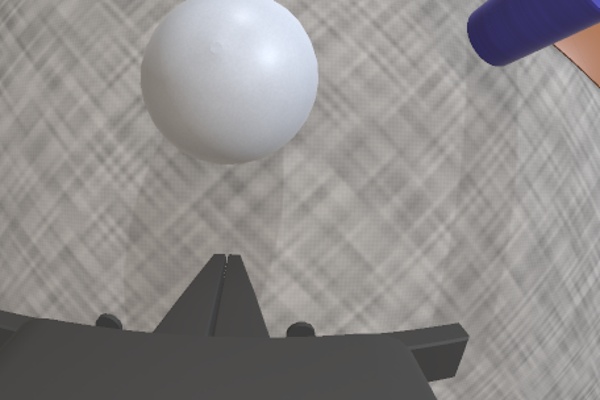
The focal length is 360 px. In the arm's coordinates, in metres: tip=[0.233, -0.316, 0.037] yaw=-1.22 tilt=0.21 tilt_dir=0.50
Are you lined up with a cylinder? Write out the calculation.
Cylinder: at (545, 4)
Spot straight below the gripper: (242, 229)
Error right in the image ≈ 0.122 m
Error up in the image ≈ 0.093 m
Image right, in the arm's axes = (cos(yaw), sin(yaw)) = (cos(-1.22), sin(-1.22)) = (0.344, -0.939)
Image up, in the arm's axes = (-sin(yaw), cos(yaw)) = (0.939, 0.344)
Move = error right * image right + error up * image up = 0.122 * (0.344, -0.939) + 0.093 * (0.939, 0.344) = (0.129, -0.083) m
New position = tip + move = (0.233, -0.316) + (0.129, -0.083) = (0.362, -0.399) m
Distance to move = sqrt(0.129^2 + (-0.083)^2) = 0.153 m
Lined up (within 0.02 m)? 0.153 >= 0.02, so no
